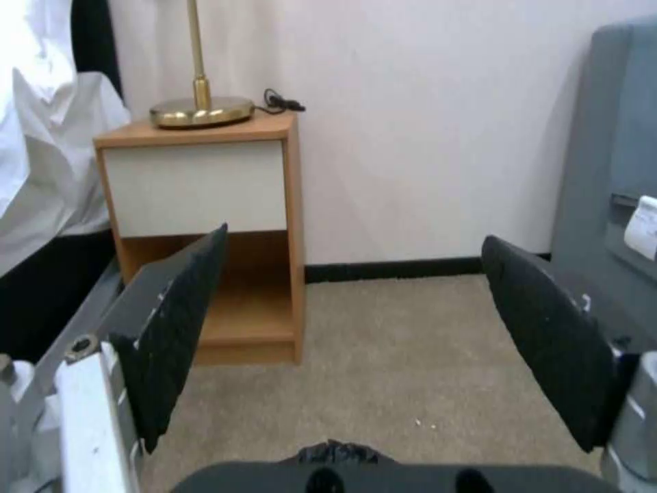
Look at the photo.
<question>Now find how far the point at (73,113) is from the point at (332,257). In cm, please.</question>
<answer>73.2</answer>
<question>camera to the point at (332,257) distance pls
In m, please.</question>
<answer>1.110</answer>
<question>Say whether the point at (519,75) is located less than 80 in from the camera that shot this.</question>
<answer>yes</answer>
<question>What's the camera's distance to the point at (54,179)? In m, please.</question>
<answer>0.500</answer>
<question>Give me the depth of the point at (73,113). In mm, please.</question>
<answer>710</answer>
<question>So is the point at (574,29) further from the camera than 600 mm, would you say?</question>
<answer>yes</answer>
